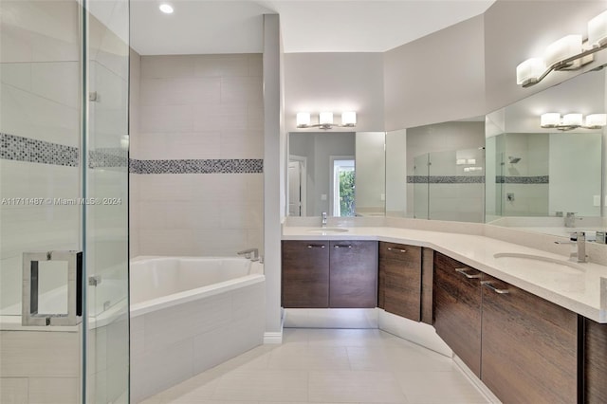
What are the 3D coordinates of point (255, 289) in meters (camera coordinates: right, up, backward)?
(-0.37, -0.69, -2.40)

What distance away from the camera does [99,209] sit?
3.44 feet

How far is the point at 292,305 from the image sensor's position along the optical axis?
2.60 meters

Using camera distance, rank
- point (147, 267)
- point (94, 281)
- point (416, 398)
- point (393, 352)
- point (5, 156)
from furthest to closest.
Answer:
point (147, 267), point (393, 352), point (416, 398), point (5, 156), point (94, 281)

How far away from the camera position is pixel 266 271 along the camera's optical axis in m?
2.50

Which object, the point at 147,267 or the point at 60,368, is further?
the point at 147,267

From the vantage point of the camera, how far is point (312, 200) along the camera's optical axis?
10.4 feet

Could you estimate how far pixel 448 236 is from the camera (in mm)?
2510

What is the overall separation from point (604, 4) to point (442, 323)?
198cm

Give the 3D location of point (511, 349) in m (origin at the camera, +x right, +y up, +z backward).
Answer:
(0.93, -0.66, -1.37)

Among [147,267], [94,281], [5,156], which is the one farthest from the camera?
[147,267]

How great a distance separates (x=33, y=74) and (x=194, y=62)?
2.06 m

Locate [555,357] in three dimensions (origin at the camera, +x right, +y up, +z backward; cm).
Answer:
(93, -57, -113)

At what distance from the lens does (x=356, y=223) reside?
3154 mm

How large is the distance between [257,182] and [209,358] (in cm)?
163

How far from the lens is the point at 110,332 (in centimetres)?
113

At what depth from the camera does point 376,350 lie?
2.37 m

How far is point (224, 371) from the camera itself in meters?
2.07

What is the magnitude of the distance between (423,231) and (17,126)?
9.15 ft

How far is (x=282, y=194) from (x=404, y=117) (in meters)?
1.42

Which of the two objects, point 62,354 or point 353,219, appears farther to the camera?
point 353,219

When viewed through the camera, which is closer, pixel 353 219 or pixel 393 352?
pixel 393 352

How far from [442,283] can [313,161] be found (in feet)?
5.54
